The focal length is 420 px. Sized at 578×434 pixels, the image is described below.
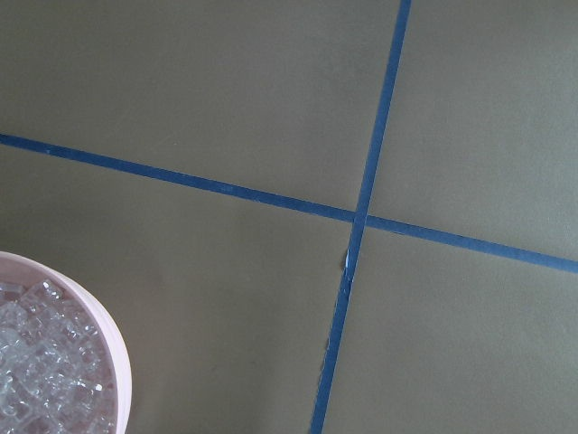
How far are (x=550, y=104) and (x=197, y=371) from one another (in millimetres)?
395

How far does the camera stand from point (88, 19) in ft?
1.314

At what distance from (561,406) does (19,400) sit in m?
0.422

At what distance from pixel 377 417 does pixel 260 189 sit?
8.49 inches

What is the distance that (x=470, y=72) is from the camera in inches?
15.28

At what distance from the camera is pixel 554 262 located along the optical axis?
361 mm

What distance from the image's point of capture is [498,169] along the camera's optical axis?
1.227 ft

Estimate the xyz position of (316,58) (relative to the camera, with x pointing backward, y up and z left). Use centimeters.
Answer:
(-39.2, 14.8, -2.5)

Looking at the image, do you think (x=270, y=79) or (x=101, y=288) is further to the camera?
(x=270, y=79)

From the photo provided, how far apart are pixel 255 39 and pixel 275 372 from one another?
0.993 ft

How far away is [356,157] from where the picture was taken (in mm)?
377

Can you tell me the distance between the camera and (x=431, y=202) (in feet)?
1.215

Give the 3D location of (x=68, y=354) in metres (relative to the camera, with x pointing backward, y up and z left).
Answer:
(-0.308, -0.103, 0.164)

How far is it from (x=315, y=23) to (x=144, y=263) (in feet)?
0.897

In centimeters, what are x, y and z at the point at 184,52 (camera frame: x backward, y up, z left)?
(-39.4, 15.3, 9.9)

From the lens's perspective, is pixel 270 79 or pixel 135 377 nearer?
pixel 135 377

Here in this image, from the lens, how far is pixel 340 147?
0.379 m

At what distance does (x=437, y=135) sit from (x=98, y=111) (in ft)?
1.023

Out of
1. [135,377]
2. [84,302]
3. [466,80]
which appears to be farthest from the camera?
[466,80]

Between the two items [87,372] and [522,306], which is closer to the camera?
[87,372]

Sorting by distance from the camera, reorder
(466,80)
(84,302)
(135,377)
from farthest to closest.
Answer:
1. (466,80)
2. (135,377)
3. (84,302)

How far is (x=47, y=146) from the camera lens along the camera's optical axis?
38.2 centimetres

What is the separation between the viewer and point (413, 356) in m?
0.351
